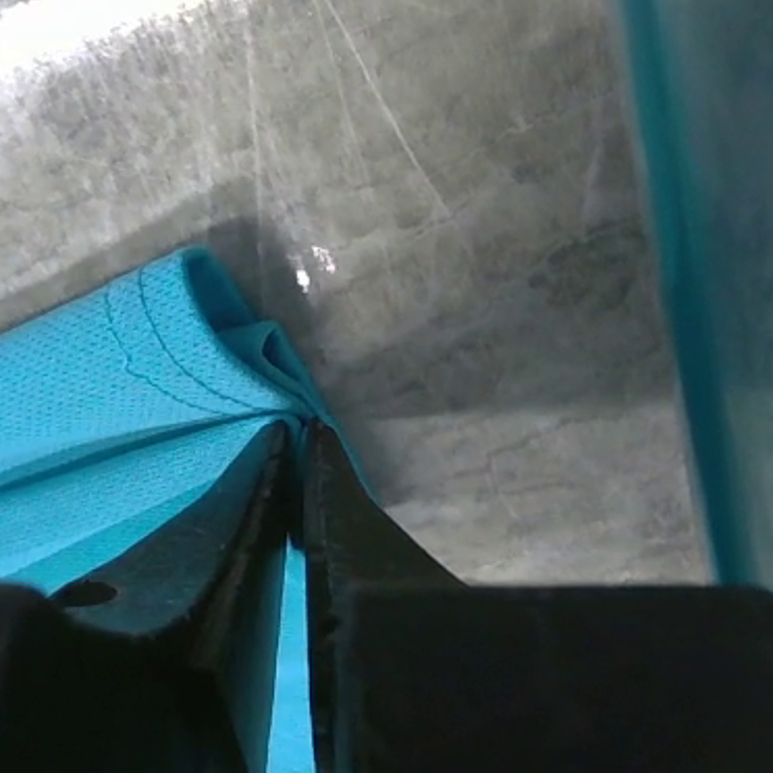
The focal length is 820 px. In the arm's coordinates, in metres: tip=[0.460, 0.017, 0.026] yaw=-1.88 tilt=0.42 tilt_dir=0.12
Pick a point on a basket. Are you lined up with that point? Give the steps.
Basket: pixel (767, 225)
Going straight down, the gripper lands at: (309, 413)
Gap right in the image ≈ 0.074 m
Gap up in the image ≈ 0.042 m
Image right, in the arm's axes = (cos(yaw), sin(yaw)) = (cos(-1.88), sin(-1.88)) = (-0.304, -0.953)
Image up, in the arm's axes = (-sin(yaw), cos(yaw)) = (0.953, -0.304)
Move = gap right × image right + gap up × image up = 0.074 × (-0.304, -0.953) + 0.042 × (0.953, -0.304) = (0.018, -0.083) m
New position = tip + move = (0.460, 0.017) + (0.018, -0.083) = (0.478, -0.066) m
Distance to move = √(0.018² + (-0.083)²) = 0.085 m
Lined up (within 0.02 m)? 0.085 ≥ 0.02, so no
